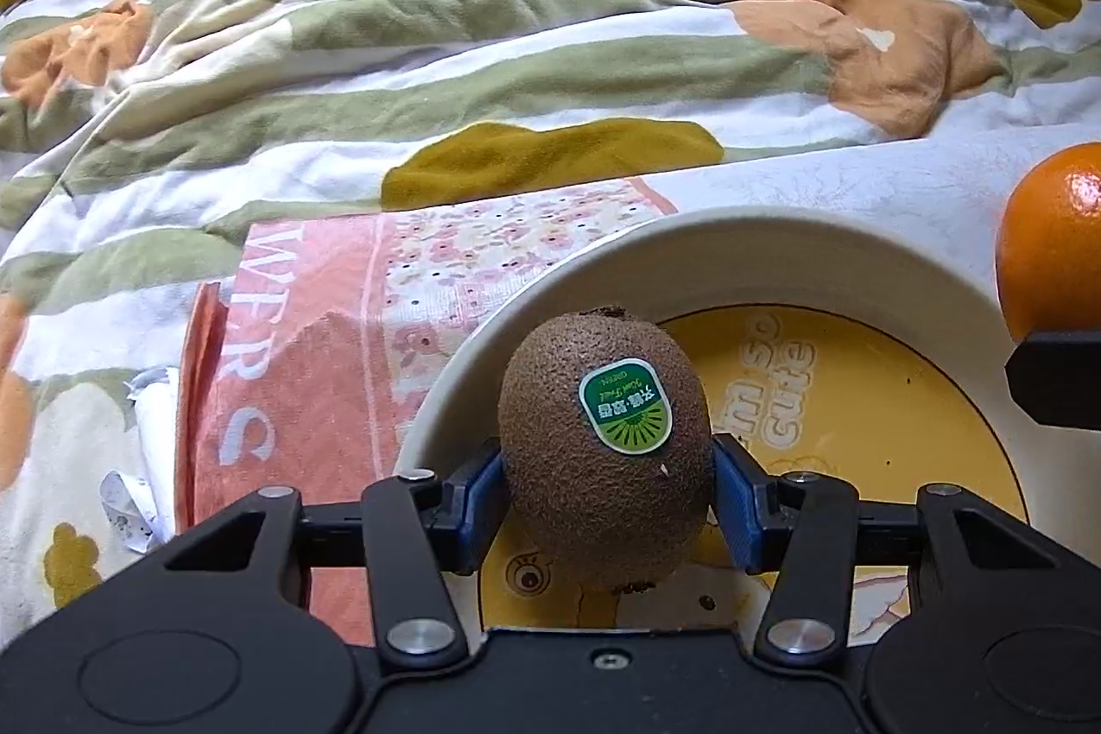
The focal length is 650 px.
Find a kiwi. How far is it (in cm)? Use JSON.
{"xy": [613, 499], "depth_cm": 12.5}
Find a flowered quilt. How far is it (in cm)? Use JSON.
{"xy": [407, 20], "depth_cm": 55.6}
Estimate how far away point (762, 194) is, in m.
0.242
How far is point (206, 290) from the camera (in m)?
0.204
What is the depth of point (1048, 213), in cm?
10.3
